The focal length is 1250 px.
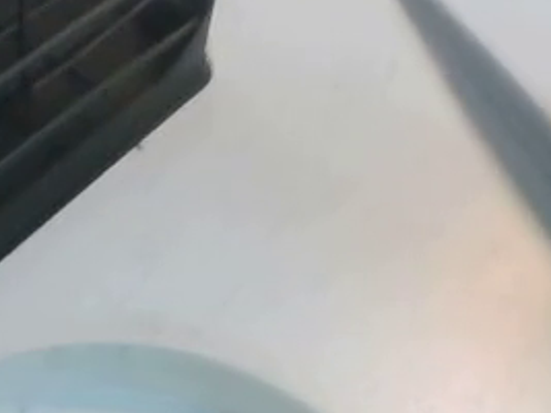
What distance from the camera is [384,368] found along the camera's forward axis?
1.413ft

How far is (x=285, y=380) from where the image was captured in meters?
0.42

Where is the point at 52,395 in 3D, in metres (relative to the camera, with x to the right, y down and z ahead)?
(-0.073, 0.062, 0.404)

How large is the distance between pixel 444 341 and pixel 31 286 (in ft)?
0.48

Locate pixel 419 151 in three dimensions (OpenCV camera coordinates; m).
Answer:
(0.056, -0.021, 0.510)

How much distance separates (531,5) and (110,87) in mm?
191

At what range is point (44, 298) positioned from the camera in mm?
435

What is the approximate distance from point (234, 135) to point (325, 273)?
78 millimetres

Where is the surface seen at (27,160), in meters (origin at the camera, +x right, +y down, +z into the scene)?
(-0.090, -0.018, 0.455)

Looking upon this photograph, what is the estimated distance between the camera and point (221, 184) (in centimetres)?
48.3

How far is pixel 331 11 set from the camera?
56.7cm

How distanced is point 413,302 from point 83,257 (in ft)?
0.39

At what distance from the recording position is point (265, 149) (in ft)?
1.64

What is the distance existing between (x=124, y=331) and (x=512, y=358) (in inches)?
5.25

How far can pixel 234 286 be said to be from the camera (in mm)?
448

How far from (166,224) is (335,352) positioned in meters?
0.08

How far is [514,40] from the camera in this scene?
1.784ft

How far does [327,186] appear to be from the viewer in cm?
48.9
